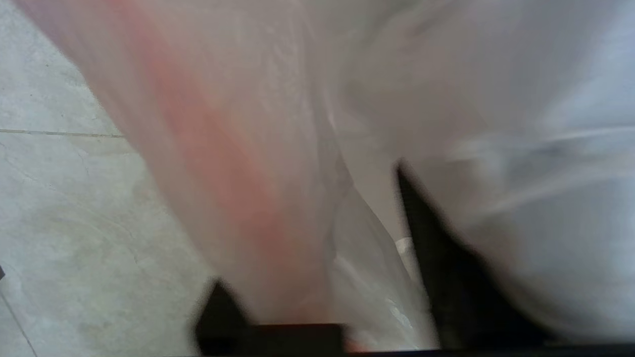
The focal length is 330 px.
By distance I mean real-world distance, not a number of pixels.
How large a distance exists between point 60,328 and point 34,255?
134 millimetres

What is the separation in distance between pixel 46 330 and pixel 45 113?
0.327 metres

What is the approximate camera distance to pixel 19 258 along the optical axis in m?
0.379

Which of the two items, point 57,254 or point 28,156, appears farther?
point 57,254

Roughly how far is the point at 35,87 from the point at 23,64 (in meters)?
0.020

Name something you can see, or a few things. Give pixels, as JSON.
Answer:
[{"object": "new bag", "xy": [255, 199]}]

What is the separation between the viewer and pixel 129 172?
0.341m

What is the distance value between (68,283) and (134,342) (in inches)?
5.22

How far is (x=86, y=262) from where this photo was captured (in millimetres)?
394

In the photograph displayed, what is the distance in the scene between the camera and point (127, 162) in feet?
1.098

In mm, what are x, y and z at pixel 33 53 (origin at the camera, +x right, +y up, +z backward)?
(-240, 106, -276)

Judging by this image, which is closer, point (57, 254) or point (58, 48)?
point (58, 48)

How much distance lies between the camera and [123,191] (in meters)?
0.351

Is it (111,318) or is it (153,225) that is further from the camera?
(111,318)

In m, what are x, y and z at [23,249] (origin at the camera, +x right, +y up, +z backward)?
(-0.339, -0.082, -0.374)

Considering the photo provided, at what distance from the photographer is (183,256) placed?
1.321 feet

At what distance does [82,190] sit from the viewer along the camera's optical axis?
0.346 metres

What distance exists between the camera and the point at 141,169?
340 mm
